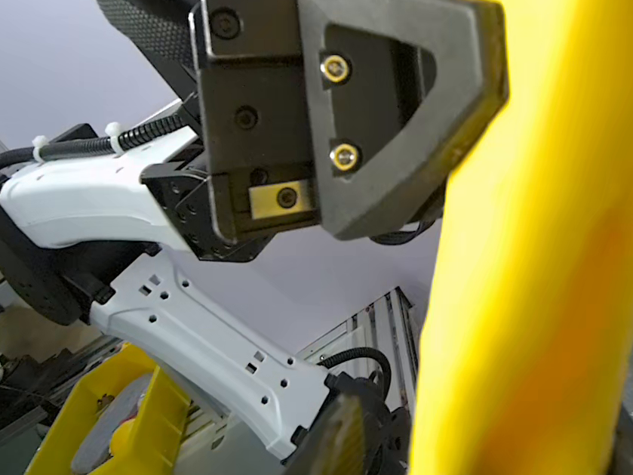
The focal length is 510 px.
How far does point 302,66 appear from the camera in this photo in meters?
0.143

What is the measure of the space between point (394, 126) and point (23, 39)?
27.14 inches

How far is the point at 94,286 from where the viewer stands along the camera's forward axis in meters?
0.469

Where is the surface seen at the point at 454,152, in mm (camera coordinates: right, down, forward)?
(25, -14, 89)

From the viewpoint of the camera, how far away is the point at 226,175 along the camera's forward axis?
0.505 feet

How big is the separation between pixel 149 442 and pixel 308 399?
438 mm

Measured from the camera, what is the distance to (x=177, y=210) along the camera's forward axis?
0.340 metres

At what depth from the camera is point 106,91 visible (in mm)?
714

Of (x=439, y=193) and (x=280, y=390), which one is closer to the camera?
(x=439, y=193)

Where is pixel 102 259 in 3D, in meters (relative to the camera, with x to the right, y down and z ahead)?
(-0.156, 0.010, 0.474)

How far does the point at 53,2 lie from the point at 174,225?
459mm

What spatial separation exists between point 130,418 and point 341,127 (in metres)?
0.939

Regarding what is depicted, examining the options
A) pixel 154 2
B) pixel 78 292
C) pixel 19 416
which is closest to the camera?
pixel 154 2

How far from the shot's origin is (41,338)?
4.743ft

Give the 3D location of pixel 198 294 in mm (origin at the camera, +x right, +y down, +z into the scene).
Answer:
(-89, 40, 490)

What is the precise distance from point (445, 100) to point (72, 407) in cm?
108.4

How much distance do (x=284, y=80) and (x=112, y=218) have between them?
0.282m

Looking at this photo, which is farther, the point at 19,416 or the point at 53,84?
the point at 19,416

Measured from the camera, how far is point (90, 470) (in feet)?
3.131

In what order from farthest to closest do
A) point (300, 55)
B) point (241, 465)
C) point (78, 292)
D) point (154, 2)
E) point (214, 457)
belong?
point (214, 457)
point (241, 465)
point (78, 292)
point (154, 2)
point (300, 55)

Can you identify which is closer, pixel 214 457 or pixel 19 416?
pixel 214 457

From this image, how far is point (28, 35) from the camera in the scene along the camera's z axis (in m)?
0.689

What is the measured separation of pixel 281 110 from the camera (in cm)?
14.6
